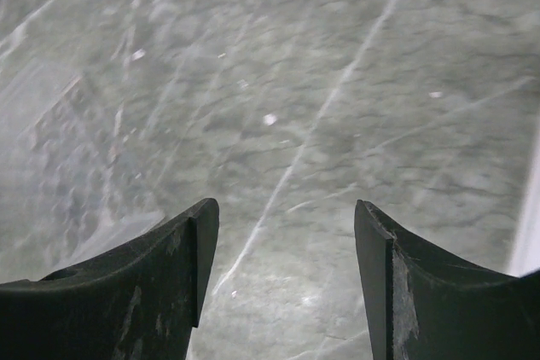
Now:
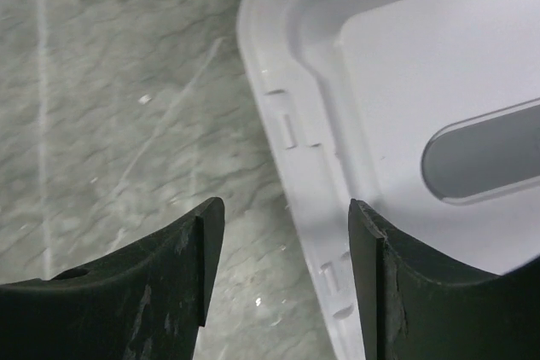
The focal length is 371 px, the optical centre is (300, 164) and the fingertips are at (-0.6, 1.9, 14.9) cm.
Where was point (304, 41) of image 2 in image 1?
out of view
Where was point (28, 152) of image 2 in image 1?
[322, 90]
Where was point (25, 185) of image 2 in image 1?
[305, 112]
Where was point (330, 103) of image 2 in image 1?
out of view
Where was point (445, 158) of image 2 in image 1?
out of view
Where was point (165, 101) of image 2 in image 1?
[451, 104]
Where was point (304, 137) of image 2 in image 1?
out of view
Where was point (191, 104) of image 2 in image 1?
[472, 117]
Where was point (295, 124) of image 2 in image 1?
out of view
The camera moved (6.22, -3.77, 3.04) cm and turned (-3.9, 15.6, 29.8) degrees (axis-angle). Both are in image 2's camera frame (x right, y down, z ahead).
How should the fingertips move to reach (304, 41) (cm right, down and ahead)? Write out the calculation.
Match in image 1: out of view, so can't triangulate
Depth by eye ≈ 16.5 cm
Right of the camera = (x - centre x) × depth / focal length = (304 - 300) × 16.5 / 371 = 0.2 cm
Down from the camera = (y - centre y) × depth / focal length = (41 - 164) × 16.5 / 371 = -5.5 cm
From the fingertips = (right, down, depth) - fingertips = (0.2, -5.5, 16.5) - (-0.6, 1.9, 14.9) = (0.8, -7.4, 1.6) cm
Would the fingertips close on that exact spot? no
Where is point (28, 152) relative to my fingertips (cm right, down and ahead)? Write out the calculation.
Match in image 1: (322, 90)
Lens distortion: small
Corrected for the turn = (322, 90) rotated by (3.9, -15.6, -29.8) degrees = (175, 87)
Parallax in x = 175 - 28 = 147 px
Pixels from centre = 175 - 300 = -125 px
Depth = (focal length × move right - pixels from centre × move ahead) / parallax = (371 × 6.22 - (-125) × 3.04) / 147 = (2307.62 - (-380)) / 147 = 2687.62 / 147 = 18.3 cm
Right of the camera ≈ -13.6 cm
Down from the camera ≈ -0.6 cm
From the fingertips = (right, down, depth) - fingertips = (-13.6, -0.6, 18.3) - (-0.6, 1.9, 14.9) = (-13.0, -2.5, 3.4) cm
Would the fingertips close on that exact spot? no
